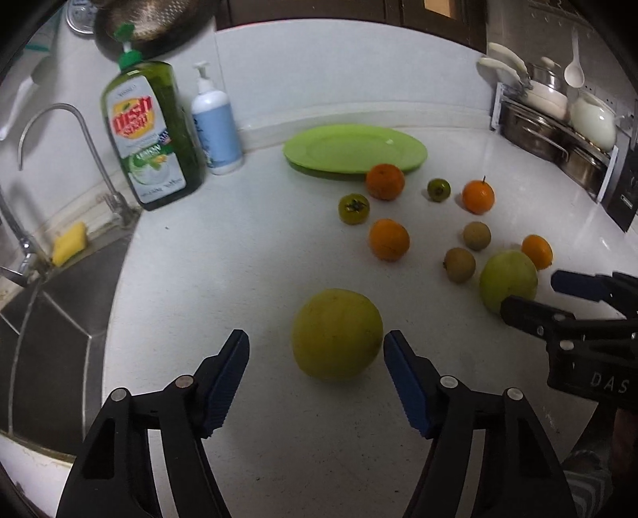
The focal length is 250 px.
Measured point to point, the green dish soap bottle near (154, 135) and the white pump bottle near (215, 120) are 9.1 cm apart.
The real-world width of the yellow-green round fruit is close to 4.5 cm.
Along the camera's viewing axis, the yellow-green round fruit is 11.0 cm out.
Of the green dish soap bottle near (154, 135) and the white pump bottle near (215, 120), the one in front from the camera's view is the green dish soap bottle.
